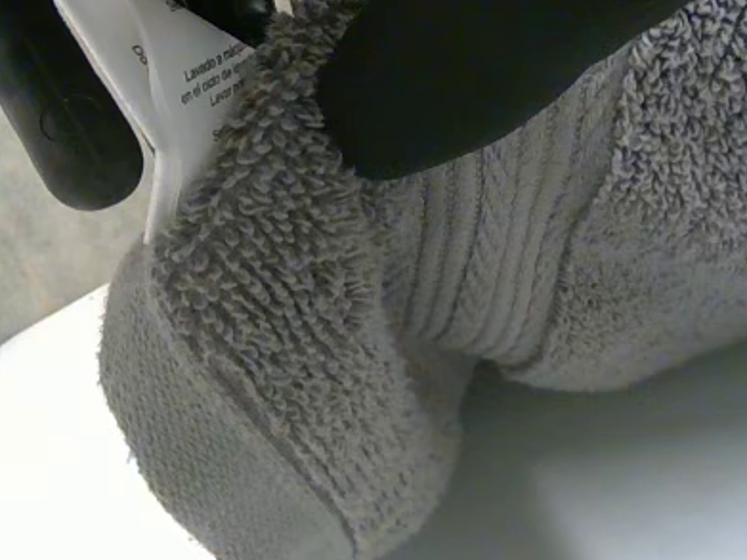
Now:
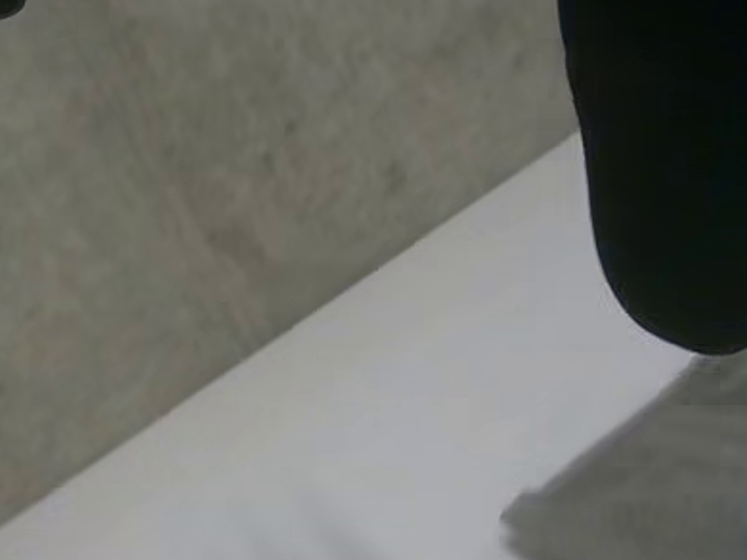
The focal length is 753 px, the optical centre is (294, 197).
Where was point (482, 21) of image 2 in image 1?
out of view
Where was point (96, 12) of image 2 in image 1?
out of view
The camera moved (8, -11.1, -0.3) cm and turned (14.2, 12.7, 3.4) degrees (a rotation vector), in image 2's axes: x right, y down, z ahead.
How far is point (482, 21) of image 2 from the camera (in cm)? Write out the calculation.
Match in image 1: out of view, so can't triangulate
Depth by eye ≈ 80.6 cm
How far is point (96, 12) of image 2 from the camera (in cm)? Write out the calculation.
Match in image 1: out of view, so can't triangulate
Depth by eye ≈ 65.7 cm
